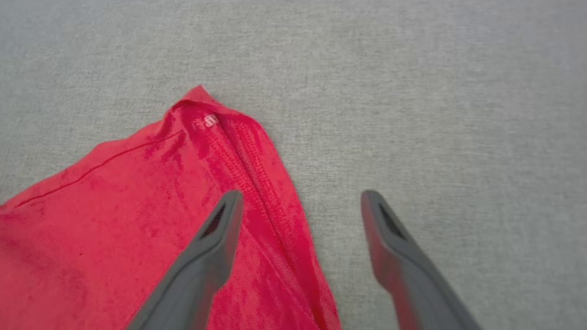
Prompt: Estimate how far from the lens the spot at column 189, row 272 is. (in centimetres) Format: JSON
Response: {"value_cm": 7.1}

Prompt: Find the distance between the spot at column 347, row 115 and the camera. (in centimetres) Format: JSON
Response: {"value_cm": 19.0}

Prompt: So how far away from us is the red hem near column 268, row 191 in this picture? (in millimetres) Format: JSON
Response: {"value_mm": 174}

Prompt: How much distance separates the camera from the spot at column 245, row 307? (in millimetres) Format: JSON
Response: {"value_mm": 155}

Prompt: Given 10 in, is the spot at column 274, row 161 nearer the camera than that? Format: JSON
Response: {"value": true}

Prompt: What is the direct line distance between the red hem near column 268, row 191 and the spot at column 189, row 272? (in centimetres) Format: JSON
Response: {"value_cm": 10.3}

